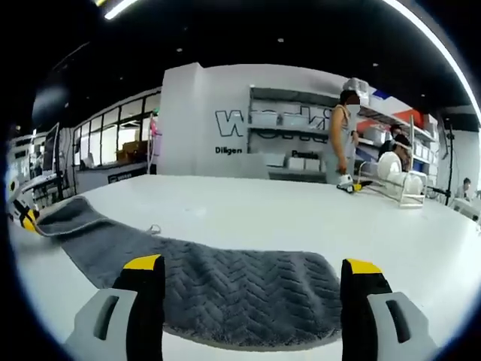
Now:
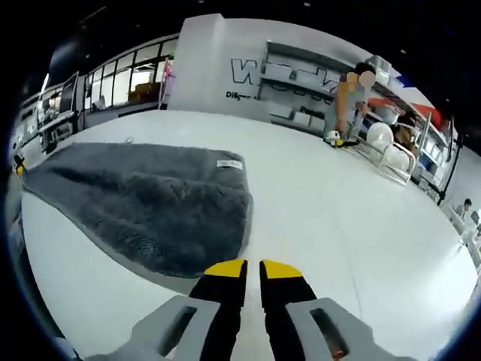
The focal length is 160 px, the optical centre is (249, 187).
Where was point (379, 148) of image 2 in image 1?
[397, 181]
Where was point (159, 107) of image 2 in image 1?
[149, 169]
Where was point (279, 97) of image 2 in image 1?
[269, 145]
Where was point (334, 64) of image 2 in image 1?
[315, 99]
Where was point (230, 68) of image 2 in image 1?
[215, 121]
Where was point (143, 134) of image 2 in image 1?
[142, 222]
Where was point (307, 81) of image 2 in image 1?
[294, 123]
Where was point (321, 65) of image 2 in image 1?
[303, 102]
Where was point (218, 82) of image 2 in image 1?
[205, 138]
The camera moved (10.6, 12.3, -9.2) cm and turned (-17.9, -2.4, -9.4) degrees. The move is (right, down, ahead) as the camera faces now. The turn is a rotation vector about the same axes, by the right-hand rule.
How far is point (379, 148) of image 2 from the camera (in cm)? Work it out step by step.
Same point in image 1: (397, 181)
Lens distortion: too large to triangulate
Depth: about 56.5 cm
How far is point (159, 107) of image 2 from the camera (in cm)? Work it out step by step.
Same point in image 1: (149, 169)
Lens distortion: too large to triangulate
Depth: about 230.8 cm
